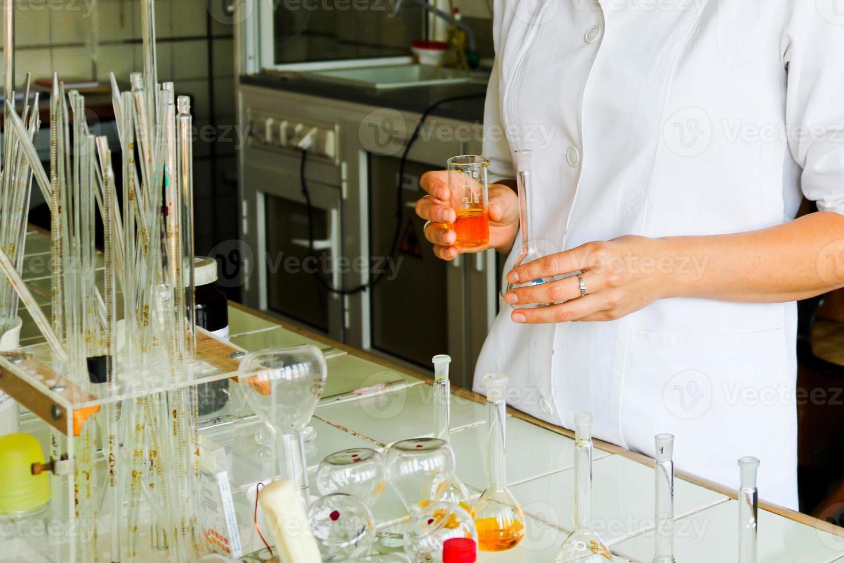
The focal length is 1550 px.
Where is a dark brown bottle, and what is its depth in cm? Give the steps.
Location: (212, 323)
Opposite edges: (206, 257), (215, 411)
Apparent size = sqrt((215 - 206)^2 + (411 - 257)^2) = 154 px
Real size: about 16.0 cm
Distance = focal length * real size / apparent size = 1550 * 16.0 / 154 = 161.0 cm
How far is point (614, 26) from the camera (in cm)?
162.7
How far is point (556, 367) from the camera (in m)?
1.67
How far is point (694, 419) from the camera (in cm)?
162.7
